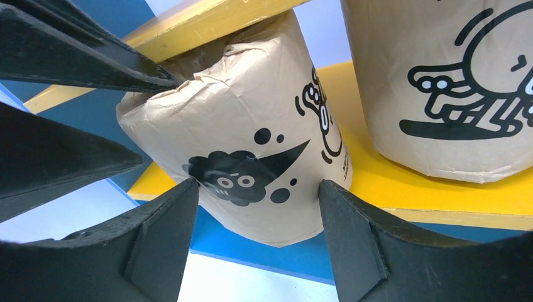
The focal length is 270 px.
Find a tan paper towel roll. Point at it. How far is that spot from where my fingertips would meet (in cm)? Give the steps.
Where the fingertips would meet: at (258, 184), depth ≈ 14.9 cm
Tan paper towel roll: at (239, 130), depth ≈ 11.4 cm
Ahead = object depth − fingertip depth = 11.4 − 14.9 = -3.5 cm
Right of the fingertips ≈ -0.7 cm
Down from the fingertips ≈ -2.7 cm
Straight-line distance = √(ahead² + right² + down²) = √((-3.5)² + (-0.7)² + (-2.7)²) = 4.5 cm
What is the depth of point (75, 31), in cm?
10.8
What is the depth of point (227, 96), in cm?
10.4
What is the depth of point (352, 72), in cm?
28.6
